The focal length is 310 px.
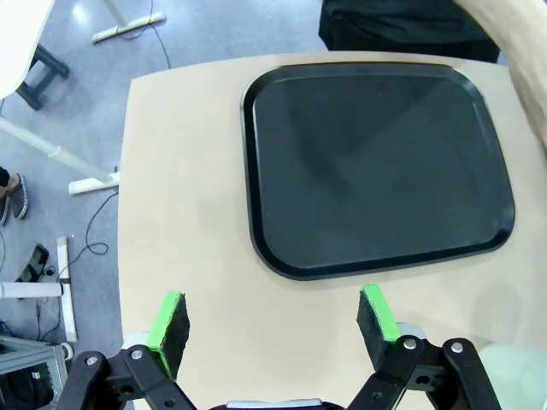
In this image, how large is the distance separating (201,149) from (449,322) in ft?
1.202

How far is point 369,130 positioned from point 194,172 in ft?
0.717

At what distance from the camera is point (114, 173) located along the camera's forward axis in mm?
1239

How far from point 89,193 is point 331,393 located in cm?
134.1

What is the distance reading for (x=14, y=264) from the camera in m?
1.203

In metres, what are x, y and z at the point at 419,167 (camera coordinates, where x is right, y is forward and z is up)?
(0.179, 0.347, 0.052)

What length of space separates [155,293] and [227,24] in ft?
5.083

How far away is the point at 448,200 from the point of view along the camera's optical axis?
1.108 feet

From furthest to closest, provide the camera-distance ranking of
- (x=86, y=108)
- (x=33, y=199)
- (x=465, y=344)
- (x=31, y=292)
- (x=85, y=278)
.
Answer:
(x=86, y=108) > (x=33, y=199) > (x=85, y=278) > (x=31, y=292) > (x=465, y=344)

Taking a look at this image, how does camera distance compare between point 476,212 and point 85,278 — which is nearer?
point 476,212

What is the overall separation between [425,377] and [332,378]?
254mm

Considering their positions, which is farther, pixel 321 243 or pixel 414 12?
pixel 414 12

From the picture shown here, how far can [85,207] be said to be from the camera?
1236 mm

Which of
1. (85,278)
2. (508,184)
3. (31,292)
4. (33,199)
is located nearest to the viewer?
(508,184)

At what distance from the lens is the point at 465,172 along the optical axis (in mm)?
343

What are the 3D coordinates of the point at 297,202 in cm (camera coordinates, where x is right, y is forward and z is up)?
(2.7, 34.5, 0.8)

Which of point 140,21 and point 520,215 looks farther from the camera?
point 140,21

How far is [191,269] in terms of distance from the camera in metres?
0.337

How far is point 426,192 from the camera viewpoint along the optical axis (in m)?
0.341

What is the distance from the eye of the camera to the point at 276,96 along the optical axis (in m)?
0.372

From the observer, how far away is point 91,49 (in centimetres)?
147.1

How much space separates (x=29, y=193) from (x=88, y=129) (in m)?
0.480

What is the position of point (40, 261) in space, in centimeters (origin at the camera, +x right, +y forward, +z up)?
(-110.6, 116.8, -24.6)
